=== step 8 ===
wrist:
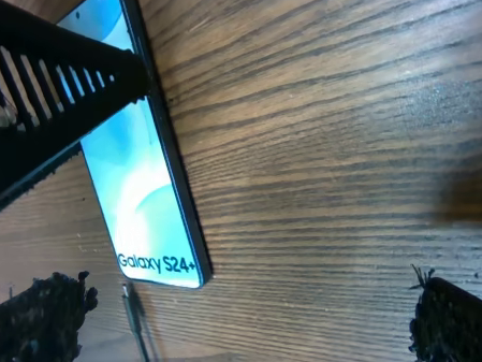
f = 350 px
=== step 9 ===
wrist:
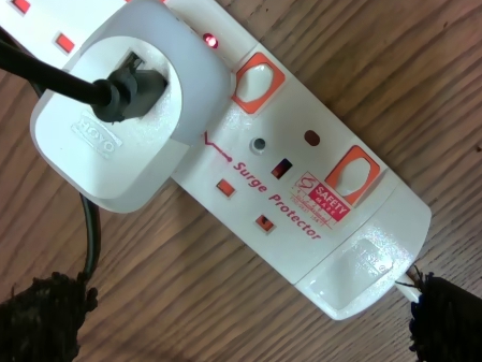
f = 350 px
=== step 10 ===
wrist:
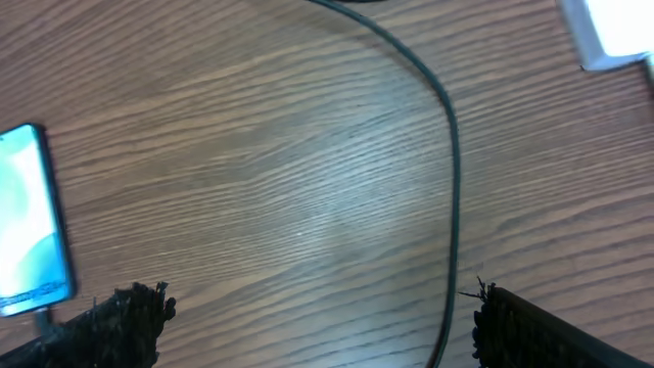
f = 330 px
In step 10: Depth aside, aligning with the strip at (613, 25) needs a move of 7 in right and 3 in up.
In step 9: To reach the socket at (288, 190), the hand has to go right.
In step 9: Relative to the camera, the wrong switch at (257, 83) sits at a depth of 5 in.
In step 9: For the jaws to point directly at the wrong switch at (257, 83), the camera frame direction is up.
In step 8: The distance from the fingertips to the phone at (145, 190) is 4 in.
